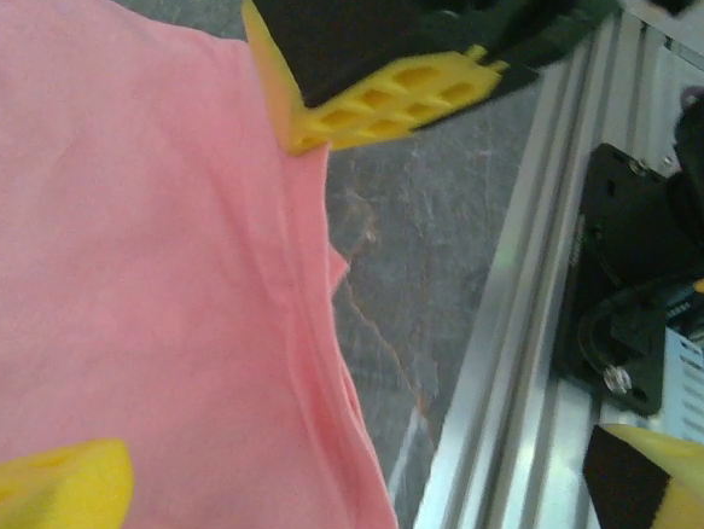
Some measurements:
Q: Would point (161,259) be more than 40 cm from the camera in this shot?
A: no
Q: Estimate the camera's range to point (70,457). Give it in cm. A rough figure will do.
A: 8 cm
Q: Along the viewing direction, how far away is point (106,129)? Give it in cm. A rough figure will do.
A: 25 cm
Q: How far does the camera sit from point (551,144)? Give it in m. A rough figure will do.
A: 0.36 m
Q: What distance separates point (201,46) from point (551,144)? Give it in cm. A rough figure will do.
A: 25 cm
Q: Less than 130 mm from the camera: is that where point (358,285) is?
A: no
